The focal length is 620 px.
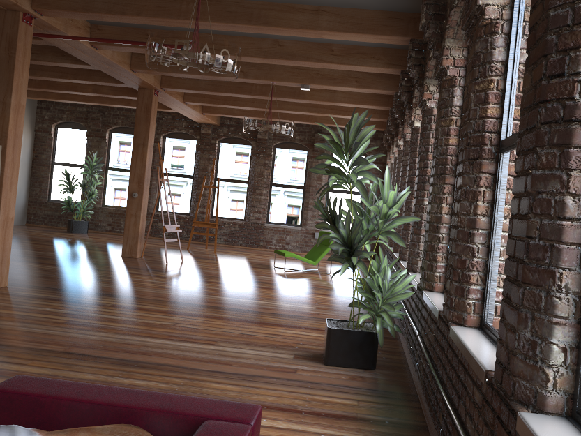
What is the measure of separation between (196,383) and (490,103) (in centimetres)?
261

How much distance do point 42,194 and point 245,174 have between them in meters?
5.44

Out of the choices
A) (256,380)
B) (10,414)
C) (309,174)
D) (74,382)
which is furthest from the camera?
(309,174)

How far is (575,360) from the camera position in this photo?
1.92 meters

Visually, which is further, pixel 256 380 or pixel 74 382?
pixel 256 380

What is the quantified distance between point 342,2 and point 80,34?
12.1 feet

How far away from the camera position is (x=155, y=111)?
11484 mm

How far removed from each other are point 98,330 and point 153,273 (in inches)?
161

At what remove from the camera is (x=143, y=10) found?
6.72 m

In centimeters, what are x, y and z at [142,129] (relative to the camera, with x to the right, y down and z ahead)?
(-268, -161, 1128)

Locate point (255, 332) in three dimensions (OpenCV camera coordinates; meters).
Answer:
(-0.33, 1.10, 6.00)

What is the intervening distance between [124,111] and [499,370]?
602 inches

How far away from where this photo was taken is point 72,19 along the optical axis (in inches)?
307

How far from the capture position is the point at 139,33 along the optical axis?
8.24 meters

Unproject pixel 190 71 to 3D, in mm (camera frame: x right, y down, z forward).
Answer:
(-917, -1348, 5697)

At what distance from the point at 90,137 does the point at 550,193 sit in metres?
15.8

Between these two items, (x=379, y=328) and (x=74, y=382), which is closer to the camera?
(x=74, y=382)

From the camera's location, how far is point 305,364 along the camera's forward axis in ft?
16.3

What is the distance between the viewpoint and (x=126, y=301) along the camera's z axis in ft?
23.0

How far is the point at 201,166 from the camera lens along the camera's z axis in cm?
1611

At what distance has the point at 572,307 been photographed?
1.92 m

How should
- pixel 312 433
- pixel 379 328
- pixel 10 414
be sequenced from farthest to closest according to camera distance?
pixel 379 328 > pixel 312 433 > pixel 10 414

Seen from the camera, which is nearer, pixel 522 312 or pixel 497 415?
pixel 522 312
